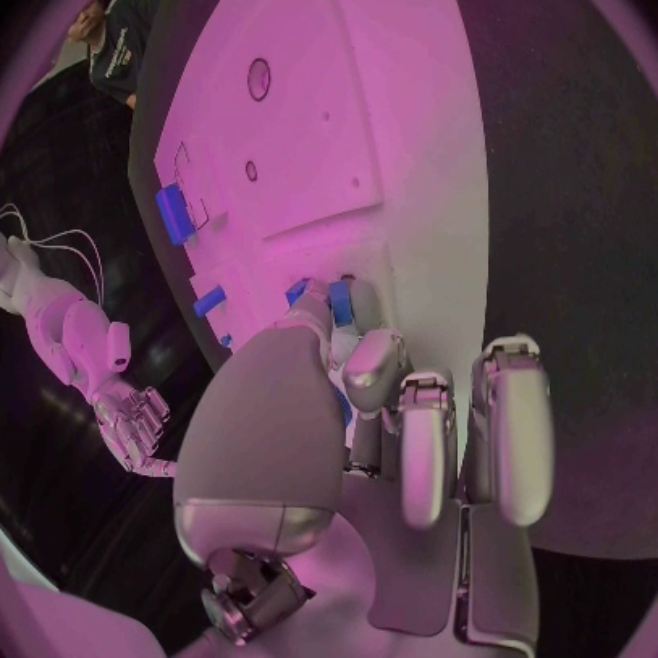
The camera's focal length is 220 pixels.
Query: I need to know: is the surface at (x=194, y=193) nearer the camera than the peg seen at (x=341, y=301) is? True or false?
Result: false
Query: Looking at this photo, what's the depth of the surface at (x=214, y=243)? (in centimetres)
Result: 23.5 centimetres
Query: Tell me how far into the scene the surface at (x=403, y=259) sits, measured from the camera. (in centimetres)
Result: 11.4 centimetres
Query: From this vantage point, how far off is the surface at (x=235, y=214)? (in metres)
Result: 0.184 metres
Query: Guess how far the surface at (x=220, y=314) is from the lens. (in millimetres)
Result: 291 millimetres
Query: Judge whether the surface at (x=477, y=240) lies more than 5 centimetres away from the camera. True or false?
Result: true
